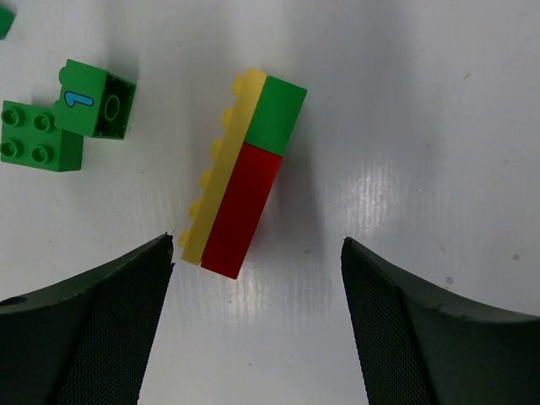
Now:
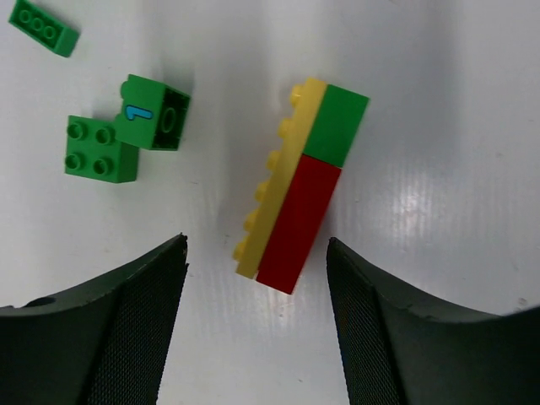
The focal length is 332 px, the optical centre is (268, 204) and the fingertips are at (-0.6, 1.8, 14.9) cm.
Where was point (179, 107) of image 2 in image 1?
[123, 95]
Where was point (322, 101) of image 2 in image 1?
[262, 92]
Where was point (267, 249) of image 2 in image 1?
[210, 235]
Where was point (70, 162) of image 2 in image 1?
[7, 149]
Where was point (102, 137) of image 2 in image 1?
[41, 123]
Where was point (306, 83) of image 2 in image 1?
[246, 74]
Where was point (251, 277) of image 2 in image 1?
[196, 263]
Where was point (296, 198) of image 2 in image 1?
[238, 186]
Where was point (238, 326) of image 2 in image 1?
[187, 313]
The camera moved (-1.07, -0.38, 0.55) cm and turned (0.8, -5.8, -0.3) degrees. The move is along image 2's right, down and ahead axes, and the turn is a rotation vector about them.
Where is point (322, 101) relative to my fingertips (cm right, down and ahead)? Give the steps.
Match in image 1: (262, 92)
Lens distortion: small
With the camera's turn undone = (262, 92) rotated by (-0.8, 5.8, 0.3) degrees = (296, 97)
Disparity in x = 296 - 322 = -26 px
Pixels from centre = 296 - 268 = 28 px
Depth = (focal length * move right - pixels from centre * move ahead) / disparity = (332 * (-1.07) - 28 * 0.55) / (-26) = (-355.24 - 15.4) / (-26) = -370.64 / (-26) = 14.3 cm
Right of the camera = (x - centre x) * depth / focal length = (322 - 268) * 14.3 / 332 = 2.3 cm
Down from the camera = (y - centre y) * depth / focal length = (101 - 204) * 14.3 / 332 = -4.4 cm
From the fingertips = (right, down, depth) - fingertips = (2.3, -4.4, 14.3) - (-0.6, 1.8, 14.9) = (2.9, -6.2, -0.6) cm
Is that point where the fingertips would close? no
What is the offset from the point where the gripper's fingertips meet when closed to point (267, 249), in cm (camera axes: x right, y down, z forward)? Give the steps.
Match in image 1: (210, 235)
Lens distortion: small
With the camera's turn undone = (210, 235) rotated by (-0.8, 5.8, 0.3) degrees = (244, 239)
Disparity in x = 244 - 267 = -23 px
Pixels from centre = 244 - 268 = -24 px
Depth = (focal length * move right - pixels from centre * move ahead) / disparity = (332 * (-1.07) - (-24) * 0.55) / (-23) = (-355.24 - (-13.2)) / (-23) = -342.04 / (-23) = 14.9 cm
Right of the camera = (x - centre x) * depth / focal length = (267 - 268) * 14.9 / 332 = 0.0 cm
Down from the camera = (y - centre y) * depth / focal length = (249 - 204) * 14.9 / 332 = 2.0 cm
From the fingertips = (right, down, depth) - fingertips = (0.0, 2.0, 14.9) - (-0.6, 1.8, 14.9) = (0.6, 0.2, 0.0) cm
Is that point where the fingertips would close? yes
